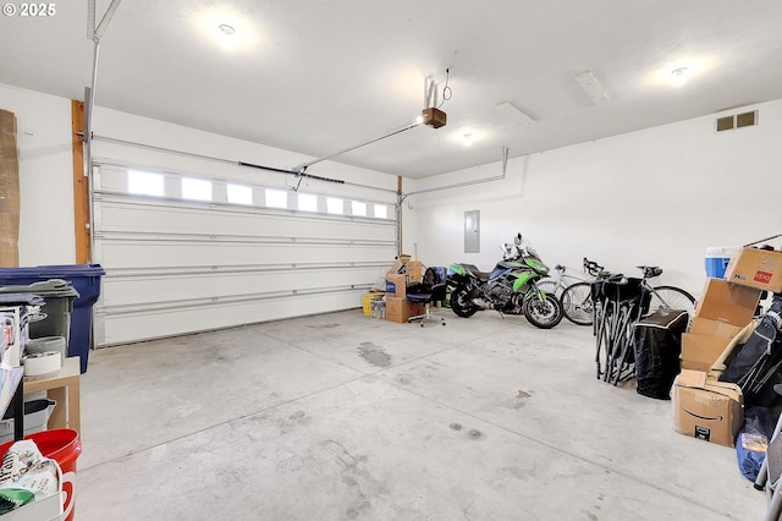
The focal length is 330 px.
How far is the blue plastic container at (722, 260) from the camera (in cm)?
279.9
